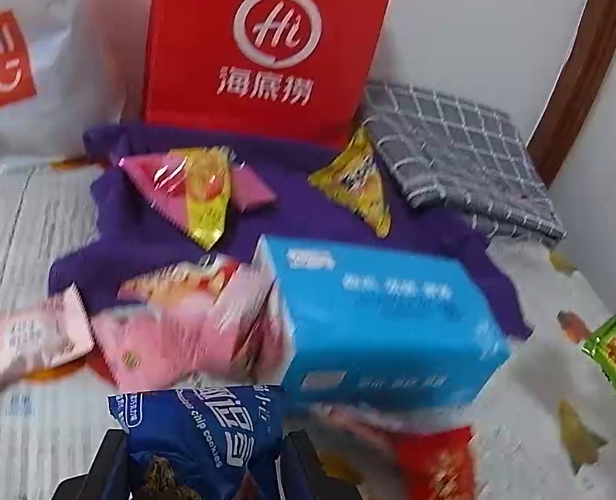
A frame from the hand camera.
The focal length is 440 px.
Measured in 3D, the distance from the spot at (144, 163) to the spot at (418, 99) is 425 mm.
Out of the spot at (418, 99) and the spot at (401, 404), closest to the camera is the spot at (401, 404).
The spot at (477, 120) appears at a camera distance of 625 mm.
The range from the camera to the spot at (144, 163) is 308 mm.
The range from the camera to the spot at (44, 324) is 197 mm.
